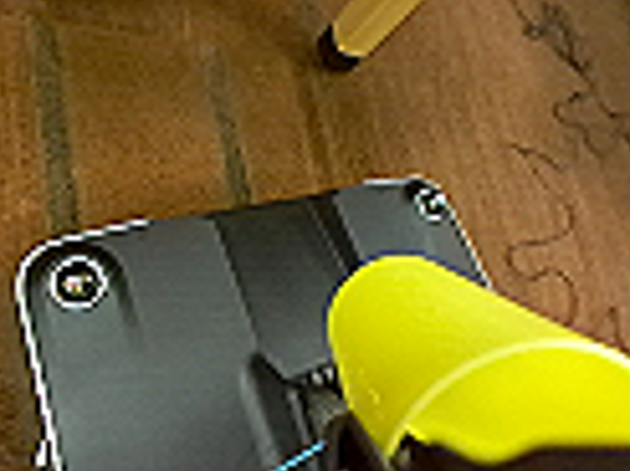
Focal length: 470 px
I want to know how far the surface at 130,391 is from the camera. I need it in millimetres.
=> I'd estimate 450 millimetres.
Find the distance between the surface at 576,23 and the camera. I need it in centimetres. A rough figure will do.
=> That's 193 centimetres.
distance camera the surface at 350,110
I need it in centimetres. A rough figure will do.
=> About 113 centimetres from the camera.
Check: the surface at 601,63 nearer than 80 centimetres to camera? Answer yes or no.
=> no
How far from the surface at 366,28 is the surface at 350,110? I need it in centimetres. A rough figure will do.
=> Roughly 20 centimetres.
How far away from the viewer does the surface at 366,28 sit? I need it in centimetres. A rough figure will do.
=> The depth is 99 centimetres.
